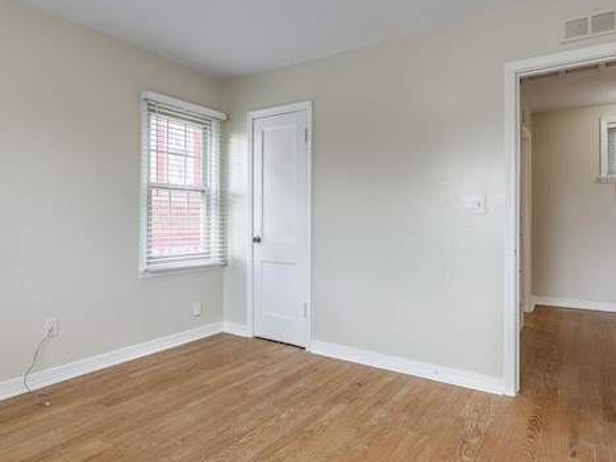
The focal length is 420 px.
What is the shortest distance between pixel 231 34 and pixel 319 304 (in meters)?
2.23

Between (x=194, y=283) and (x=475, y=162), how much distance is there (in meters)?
2.61

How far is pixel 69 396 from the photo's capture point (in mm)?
2722

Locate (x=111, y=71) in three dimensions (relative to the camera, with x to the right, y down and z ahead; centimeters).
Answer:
(-148, -121, 318)

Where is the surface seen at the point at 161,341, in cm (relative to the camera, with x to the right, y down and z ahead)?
(-123, 92, 361)

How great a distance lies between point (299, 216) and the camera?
12.1ft

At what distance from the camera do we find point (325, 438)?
221 centimetres

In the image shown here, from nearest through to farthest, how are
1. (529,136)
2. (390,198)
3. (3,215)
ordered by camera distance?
(3,215)
(390,198)
(529,136)

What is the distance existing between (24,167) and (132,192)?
771 mm

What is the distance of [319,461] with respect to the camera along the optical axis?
2.01 m

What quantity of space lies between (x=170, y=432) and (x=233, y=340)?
5.45 ft

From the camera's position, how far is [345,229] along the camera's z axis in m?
3.40

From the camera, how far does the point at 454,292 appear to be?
291 centimetres

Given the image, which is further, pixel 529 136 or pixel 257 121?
pixel 529 136

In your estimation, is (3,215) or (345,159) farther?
(345,159)

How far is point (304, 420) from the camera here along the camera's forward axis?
241cm

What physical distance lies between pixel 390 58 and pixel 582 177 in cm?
358

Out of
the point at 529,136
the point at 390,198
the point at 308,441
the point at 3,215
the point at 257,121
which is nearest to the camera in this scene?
the point at 308,441

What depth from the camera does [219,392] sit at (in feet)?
9.12

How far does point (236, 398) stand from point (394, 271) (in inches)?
55.3

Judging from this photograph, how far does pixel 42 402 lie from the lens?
2646 millimetres

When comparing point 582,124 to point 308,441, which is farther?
point 582,124

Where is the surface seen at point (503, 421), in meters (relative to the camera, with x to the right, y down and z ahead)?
(1.09, 1.06, 2.36)
